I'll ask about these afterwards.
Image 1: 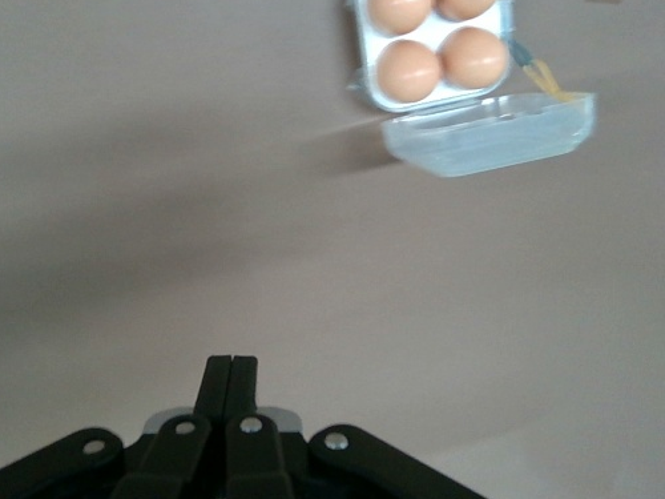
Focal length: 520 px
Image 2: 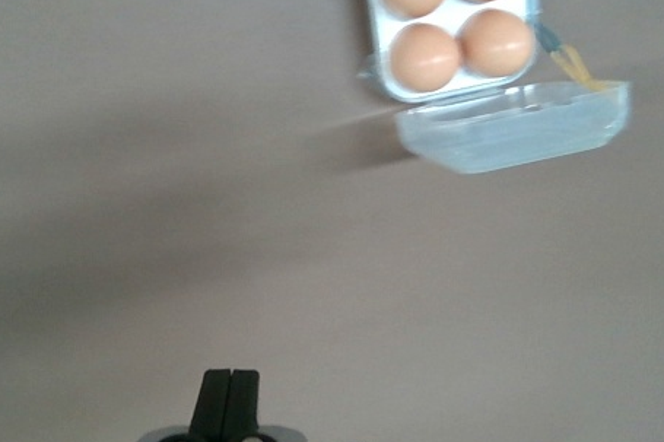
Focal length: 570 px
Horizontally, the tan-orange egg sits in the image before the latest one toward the right.
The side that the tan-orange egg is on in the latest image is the right.
